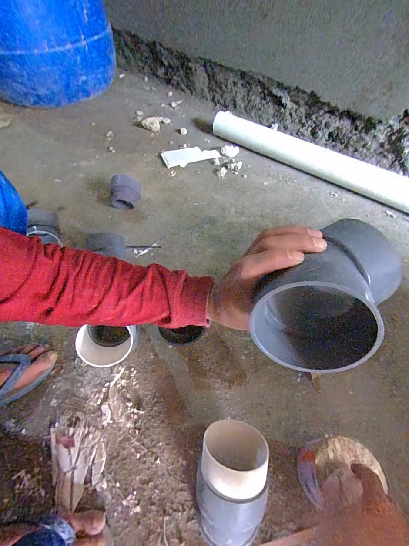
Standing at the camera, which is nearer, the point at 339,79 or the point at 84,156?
the point at 339,79

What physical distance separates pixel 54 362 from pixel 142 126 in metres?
1.102

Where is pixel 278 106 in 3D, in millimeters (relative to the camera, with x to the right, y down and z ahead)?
(332, -746, 1154)

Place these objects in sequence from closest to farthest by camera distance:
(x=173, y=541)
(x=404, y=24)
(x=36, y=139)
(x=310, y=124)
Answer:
(x=173, y=541), (x=404, y=24), (x=310, y=124), (x=36, y=139)

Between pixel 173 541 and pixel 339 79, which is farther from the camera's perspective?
pixel 339 79

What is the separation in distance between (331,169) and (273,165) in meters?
0.225

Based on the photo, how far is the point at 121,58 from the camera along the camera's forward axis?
68.43 inches

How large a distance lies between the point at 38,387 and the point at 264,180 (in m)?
0.920

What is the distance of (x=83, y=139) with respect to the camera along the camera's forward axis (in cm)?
121.4

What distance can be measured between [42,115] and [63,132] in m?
0.226

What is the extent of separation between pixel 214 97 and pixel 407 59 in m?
0.831

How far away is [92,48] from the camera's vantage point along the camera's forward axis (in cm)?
129.2

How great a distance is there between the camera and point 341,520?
1.332 feet

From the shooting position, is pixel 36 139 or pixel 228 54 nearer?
pixel 228 54

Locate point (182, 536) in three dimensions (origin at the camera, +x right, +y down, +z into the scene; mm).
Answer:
(-34, 406, 398)

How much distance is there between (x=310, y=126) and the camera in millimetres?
1108

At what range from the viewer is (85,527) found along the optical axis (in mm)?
374

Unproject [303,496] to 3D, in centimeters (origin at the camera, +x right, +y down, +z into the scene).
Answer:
(16.2, 36.6, 42.3)

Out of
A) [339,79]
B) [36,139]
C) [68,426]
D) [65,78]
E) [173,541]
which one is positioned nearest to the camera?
[173,541]

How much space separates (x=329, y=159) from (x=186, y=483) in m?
1.098

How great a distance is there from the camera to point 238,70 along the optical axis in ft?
3.631

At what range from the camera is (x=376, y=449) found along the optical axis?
0.464 meters

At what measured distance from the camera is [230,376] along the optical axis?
0.537 meters
